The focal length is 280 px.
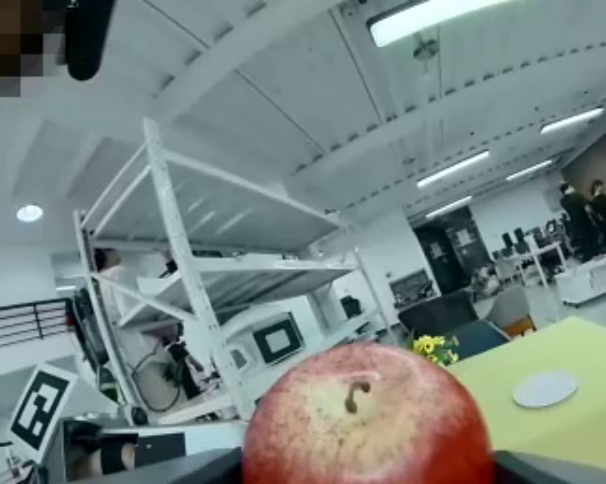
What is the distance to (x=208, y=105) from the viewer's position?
2258mm

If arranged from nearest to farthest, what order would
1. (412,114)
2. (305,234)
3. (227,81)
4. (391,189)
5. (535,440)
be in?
(535,440) < (227,81) < (305,234) < (412,114) < (391,189)

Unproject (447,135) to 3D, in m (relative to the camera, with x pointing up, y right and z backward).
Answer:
(1.705, 2.082, -3.959)

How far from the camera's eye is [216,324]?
2.711 feet

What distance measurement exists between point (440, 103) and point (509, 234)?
10.641 feet

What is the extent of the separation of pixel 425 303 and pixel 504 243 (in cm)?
453.3

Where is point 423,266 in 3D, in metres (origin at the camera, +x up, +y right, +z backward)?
(-0.415, 2.373, -5.287)

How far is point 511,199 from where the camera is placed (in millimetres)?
4775

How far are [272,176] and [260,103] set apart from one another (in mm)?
855

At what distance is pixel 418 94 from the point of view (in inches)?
114.07

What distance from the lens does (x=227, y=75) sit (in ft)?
6.770

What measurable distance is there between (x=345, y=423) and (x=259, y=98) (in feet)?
8.740

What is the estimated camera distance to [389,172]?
15.318 feet

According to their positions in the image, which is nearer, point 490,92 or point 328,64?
point 328,64

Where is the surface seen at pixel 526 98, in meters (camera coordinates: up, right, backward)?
(2.280, 2.993, -3.249)

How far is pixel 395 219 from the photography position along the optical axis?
563.9 cm

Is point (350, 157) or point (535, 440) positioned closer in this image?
point (535, 440)

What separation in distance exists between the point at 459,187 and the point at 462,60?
3229 mm

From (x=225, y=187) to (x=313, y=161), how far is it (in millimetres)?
2420

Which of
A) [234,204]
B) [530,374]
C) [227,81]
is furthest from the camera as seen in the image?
[227,81]

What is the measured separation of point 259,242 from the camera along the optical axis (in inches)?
90.84

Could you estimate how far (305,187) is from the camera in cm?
398.7

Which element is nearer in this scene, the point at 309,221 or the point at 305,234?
the point at 309,221
